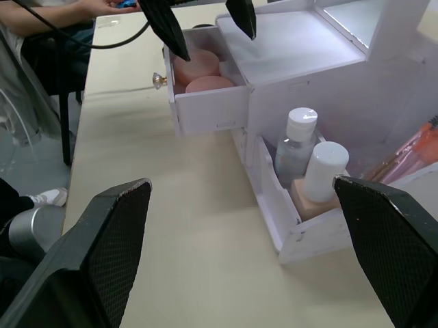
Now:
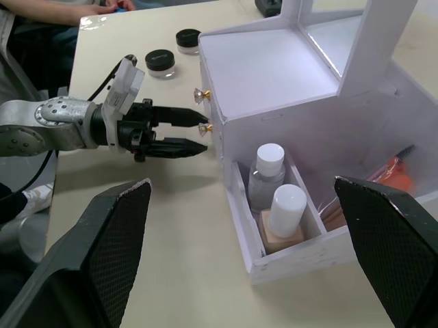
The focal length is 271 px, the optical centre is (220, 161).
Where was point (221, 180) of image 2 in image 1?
[240, 162]
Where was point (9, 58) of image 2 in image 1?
[23, 62]
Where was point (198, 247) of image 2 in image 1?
[221, 225]
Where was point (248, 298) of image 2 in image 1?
[278, 276]
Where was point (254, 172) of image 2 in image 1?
[285, 140]
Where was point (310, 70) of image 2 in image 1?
[334, 41]
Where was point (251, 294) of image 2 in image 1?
[281, 272]
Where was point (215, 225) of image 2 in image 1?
[239, 204]
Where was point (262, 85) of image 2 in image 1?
[287, 55]
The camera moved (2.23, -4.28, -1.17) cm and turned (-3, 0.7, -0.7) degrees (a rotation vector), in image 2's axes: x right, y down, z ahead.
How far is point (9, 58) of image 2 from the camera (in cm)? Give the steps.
In image 1: (23, 62)
Lens distortion: too large to triangulate
Depth by eye ≈ 91.3 cm
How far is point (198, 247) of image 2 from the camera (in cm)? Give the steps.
In image 1: (221, 225)
Lens distortion: small
Without the rotation = (221, 225) rotated by (3, -0.7, 0.7) degrees = (217, 210)
Shift in y = 210 - 247 = -37 px
Pixels from centre = 210 - 161 = 49 px
Depth = (focal length × move down - pixels from centre × move ahead) / shift = (271 × (-4.28) - 49 × (-1.17)) / (-37) = (-1159.88 - (-57.33)) / (-37) = -1102.55 / (-37) = 29.8 cm
